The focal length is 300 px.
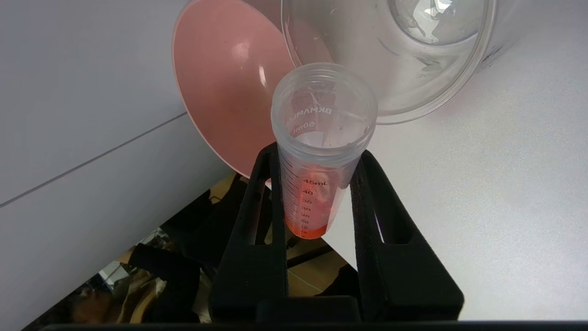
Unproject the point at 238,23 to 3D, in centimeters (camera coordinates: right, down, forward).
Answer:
(-4.3, -11.5, 24.3)

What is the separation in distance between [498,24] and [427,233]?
185 millimetres

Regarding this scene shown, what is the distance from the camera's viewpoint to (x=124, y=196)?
18.73 inches

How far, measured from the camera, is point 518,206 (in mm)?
215

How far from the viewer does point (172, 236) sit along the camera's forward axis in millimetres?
1028

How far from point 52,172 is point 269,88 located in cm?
25.5

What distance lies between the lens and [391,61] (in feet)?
0.719

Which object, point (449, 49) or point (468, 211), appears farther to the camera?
point (468, 211)

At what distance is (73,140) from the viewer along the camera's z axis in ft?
1.024

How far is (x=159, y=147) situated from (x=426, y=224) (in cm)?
38.0

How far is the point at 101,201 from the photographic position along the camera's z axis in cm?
43.3

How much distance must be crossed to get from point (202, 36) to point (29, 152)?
207mm

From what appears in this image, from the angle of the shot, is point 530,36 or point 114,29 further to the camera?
point 114,29

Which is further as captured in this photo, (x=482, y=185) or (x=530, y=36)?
(x=482, y=185)

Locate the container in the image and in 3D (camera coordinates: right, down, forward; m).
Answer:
(390,60), at (0.074, -0.076, 0.219)

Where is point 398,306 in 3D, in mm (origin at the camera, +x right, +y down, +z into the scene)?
(24, 31, 65)

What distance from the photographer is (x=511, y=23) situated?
166mm

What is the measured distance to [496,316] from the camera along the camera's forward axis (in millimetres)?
281
